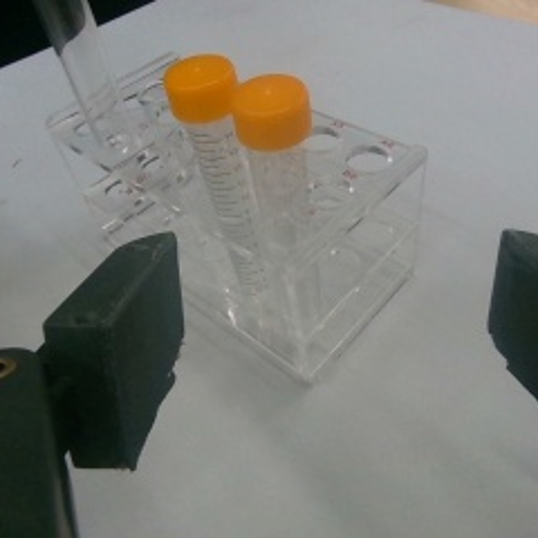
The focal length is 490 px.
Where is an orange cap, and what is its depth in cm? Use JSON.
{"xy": [272, 97], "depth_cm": 12.5}
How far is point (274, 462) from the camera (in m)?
0.185
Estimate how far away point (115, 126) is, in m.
0.220
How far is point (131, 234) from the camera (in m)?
0.273
